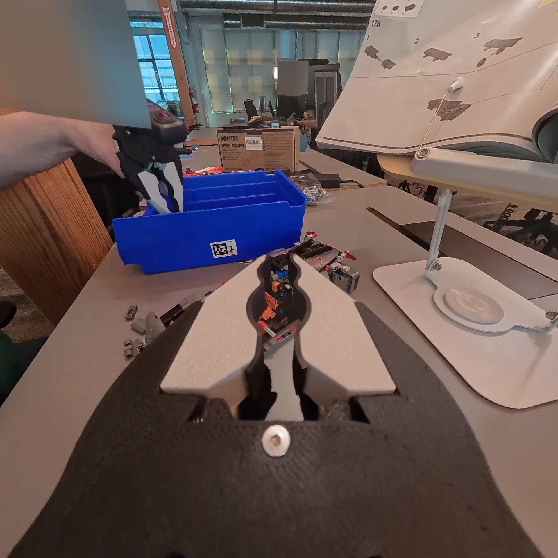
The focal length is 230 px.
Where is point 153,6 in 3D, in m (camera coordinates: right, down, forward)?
(-2.305, -5.019, 4.312)

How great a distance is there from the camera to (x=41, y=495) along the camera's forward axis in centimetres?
17.0

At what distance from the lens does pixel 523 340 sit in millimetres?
260

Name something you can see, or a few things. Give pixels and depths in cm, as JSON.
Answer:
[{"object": "blue bin", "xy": [211, 235], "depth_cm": 36.6}, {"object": "half-built model", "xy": [279, 297], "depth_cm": 28.9}]

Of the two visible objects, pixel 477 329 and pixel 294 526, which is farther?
pixel 477 329

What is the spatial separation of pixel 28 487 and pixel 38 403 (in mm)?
76

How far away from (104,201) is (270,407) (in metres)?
1.00

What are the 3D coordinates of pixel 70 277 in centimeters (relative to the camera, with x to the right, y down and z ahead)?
(-52.8, -0.3, 59.3)

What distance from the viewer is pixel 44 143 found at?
1.115 ft

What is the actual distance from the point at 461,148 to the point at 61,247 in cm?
75.7

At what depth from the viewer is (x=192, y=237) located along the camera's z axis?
36.1cm

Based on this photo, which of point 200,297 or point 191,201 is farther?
point 191,201

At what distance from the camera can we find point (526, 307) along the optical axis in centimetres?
29.7

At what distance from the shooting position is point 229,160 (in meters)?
0.89

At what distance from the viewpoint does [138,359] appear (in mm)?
71

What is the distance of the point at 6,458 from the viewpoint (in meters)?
0.19

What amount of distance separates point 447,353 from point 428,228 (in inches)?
13.28

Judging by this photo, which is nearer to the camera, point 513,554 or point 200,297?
point 513,554
